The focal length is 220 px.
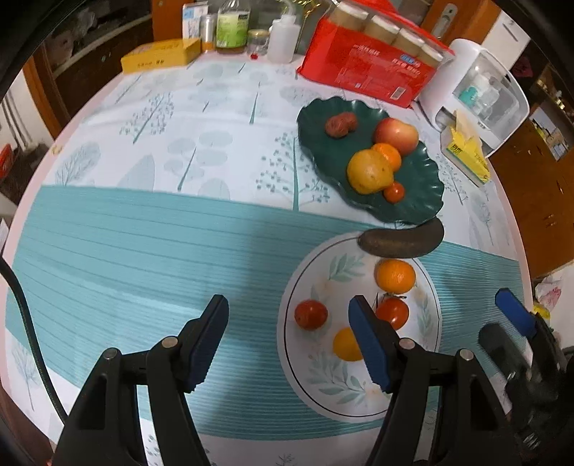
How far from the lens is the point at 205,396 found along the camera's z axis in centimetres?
14.5

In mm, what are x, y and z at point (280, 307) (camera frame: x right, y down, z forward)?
(-5, 56, 188)

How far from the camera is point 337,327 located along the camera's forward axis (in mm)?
190

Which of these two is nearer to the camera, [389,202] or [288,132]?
[389,202]

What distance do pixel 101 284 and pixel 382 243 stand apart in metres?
0.28

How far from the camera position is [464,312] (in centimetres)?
22.5

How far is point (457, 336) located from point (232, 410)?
283 mm

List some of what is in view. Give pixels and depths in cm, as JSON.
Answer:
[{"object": "striped tablecloth", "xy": [126, 251], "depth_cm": 17.6}]

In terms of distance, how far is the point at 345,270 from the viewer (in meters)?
0.21

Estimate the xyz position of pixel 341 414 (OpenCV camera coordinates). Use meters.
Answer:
(0.052, 0.161, 0.157)

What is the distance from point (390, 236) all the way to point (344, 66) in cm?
34.6

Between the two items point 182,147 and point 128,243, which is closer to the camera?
point 128,243

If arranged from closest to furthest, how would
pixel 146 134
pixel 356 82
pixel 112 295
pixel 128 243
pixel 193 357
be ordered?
1. pixel 193 357
2. pixel 112 295
3. pixel 128 243
4. pixel 146 134
5. pixel 356 82

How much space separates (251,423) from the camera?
0.464 ft

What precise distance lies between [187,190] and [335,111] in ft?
0.84

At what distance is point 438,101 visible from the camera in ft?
1.15

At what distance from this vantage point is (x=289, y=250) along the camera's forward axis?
211mm

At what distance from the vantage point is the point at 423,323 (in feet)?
0.68
